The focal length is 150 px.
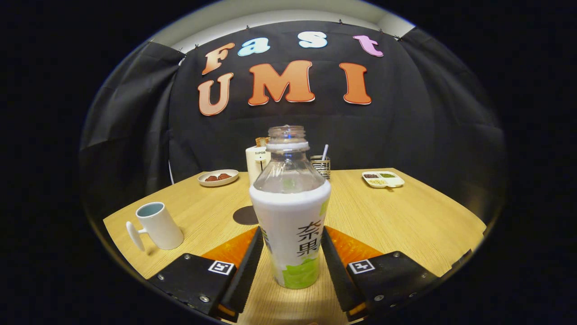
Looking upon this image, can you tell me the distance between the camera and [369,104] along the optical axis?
0.588 m

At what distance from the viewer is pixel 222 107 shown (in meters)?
0.701

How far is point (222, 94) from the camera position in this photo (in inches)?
26.67

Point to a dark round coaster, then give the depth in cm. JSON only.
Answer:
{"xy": [243, 215], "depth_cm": 32.3}

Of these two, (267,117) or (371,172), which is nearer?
(371,172)

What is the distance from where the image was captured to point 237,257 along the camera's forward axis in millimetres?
85

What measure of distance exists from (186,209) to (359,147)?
75.5cm

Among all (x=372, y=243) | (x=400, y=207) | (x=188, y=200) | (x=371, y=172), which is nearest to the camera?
(x=372, y=243)

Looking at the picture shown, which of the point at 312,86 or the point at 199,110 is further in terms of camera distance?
the point at 199,110

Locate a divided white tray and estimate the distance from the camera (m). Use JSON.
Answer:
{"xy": [382, 178], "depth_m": 0.459}

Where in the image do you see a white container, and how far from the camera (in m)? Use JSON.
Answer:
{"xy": [257, 164], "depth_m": 0.453}

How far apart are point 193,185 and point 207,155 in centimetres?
32.7

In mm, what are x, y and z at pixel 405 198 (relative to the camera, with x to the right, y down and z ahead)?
(328, 100, 325)

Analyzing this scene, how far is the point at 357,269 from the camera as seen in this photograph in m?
0.062

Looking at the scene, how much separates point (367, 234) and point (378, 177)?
1.086ft

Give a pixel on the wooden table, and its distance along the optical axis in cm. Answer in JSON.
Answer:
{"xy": [405, 221], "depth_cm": 22.9}

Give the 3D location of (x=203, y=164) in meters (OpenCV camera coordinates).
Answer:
(-0.565, -0.025, 0.823)

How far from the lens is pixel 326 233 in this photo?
0.129 meters

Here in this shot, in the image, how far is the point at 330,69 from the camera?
564 millimetres

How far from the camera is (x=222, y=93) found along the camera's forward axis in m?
0.675

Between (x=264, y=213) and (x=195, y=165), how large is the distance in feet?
3.183

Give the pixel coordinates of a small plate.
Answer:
(218, 177)

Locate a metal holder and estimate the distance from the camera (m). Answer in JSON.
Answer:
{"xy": [320, 165], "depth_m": 0.520}
